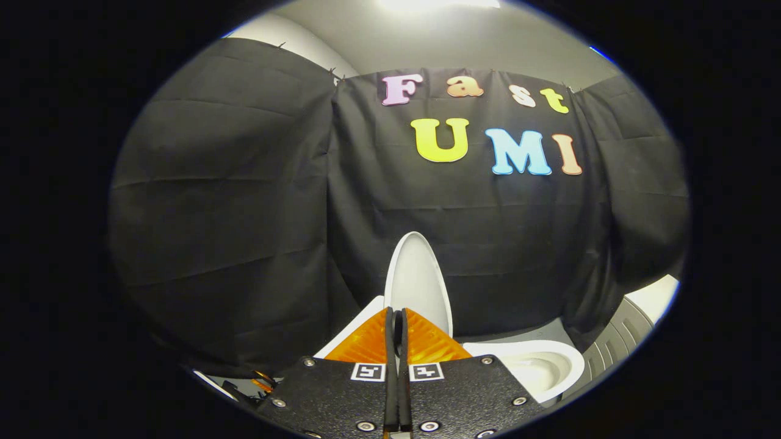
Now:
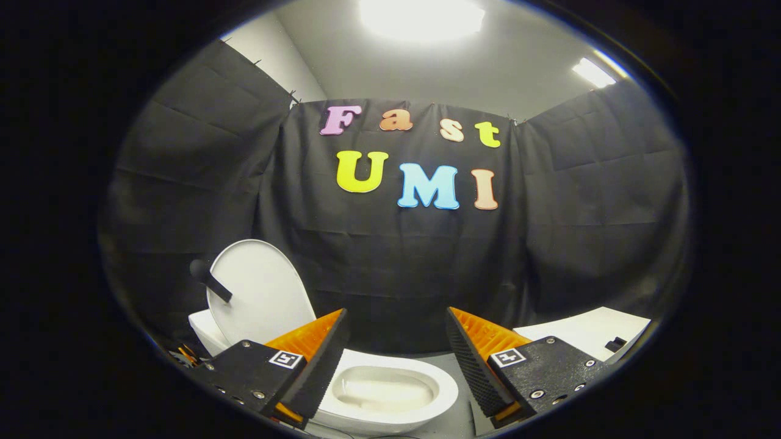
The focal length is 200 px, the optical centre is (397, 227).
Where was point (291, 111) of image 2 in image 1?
[338, 87]
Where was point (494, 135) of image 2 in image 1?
[560, 102]
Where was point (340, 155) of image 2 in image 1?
[415, 124]
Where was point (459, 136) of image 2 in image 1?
[531, 102]
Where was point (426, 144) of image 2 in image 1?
[503, 110]
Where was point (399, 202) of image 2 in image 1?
[493, 169]
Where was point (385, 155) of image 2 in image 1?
[465, 121]
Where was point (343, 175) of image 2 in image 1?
[424, 145]
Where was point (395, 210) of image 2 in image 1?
[490, 178]
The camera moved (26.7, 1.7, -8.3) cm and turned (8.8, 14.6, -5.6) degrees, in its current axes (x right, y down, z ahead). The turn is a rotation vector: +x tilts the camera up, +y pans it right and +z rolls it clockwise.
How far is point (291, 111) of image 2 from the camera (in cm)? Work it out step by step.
In image 1: (338, 87)
Lens distortion: too large to triangulate
Estimated depth ≈ 122.7 cm
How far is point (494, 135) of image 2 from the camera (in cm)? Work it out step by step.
In image 1: (560, 102)
Lens distortion: too large to triangulate
Estimated depth ≈ 131.9 cm
